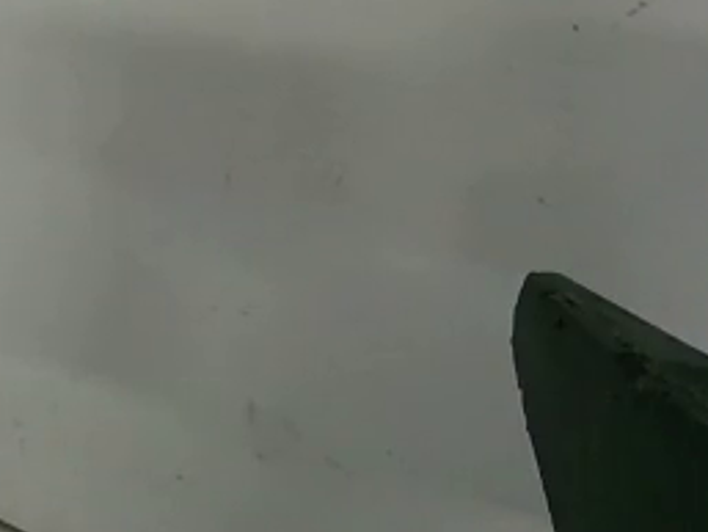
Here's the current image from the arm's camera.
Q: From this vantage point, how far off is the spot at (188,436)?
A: 0.258 meters
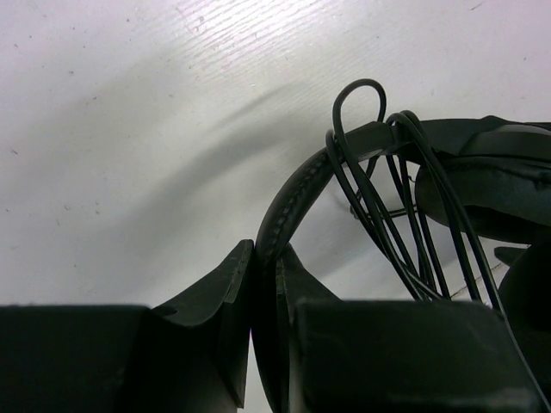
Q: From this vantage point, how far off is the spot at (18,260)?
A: 0.226 meters
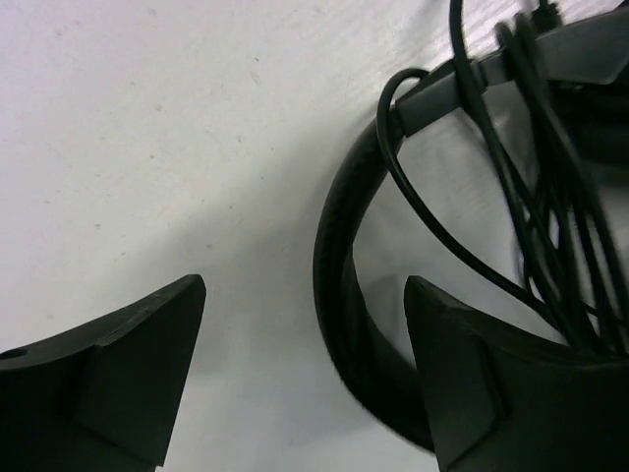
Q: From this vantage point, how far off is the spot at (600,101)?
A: 0.121 meters
